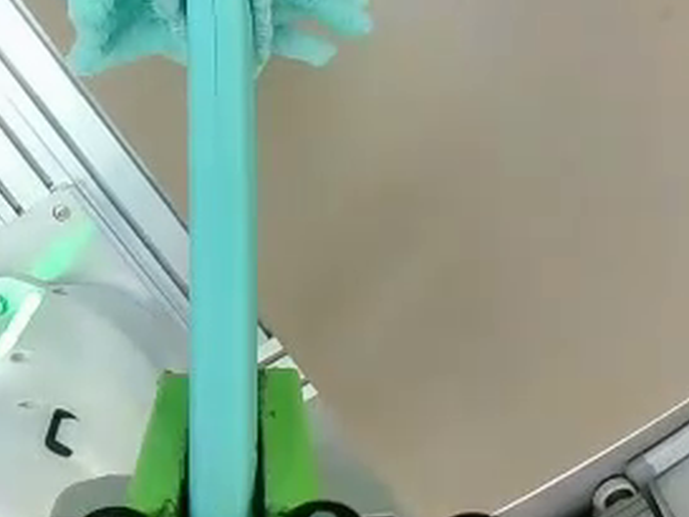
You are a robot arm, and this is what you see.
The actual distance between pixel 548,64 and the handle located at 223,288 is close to thirty-five centimetres.
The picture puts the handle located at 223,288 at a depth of twelve centimetres.
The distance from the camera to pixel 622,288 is fifty centimetres.
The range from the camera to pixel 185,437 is thirteen centimetres.
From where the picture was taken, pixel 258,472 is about twelve centimetres away.
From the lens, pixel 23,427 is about forty-eight centimetres away.
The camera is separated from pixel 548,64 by forty-four centimetres.
